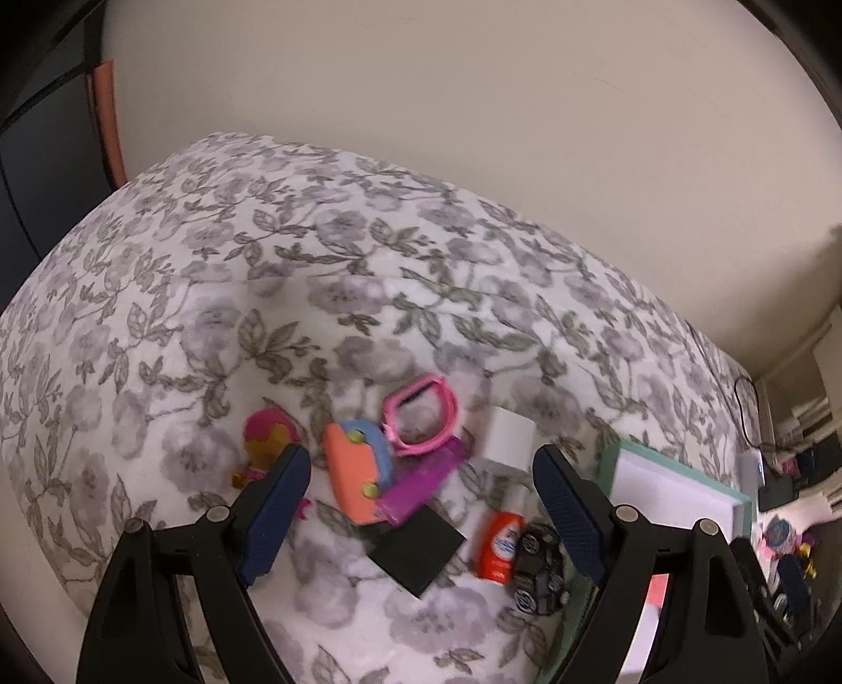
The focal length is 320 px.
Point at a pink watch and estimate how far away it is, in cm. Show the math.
Location: (416, 388)
Opposite edges: (404, 386), (437, 448)
Size in pixels = sqrt((437 - 404)**2 + (448 - 386)**2) = 70 px
Real size ~ 5.1 cm
Distance = focal length * real size / size in pixels = 320 * 5.1 / 70 = 23.3 cm
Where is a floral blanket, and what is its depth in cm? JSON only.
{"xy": [252, 274], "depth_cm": 28.8}
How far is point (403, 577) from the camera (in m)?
0.160
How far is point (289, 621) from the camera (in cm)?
14.9
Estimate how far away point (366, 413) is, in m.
0.240
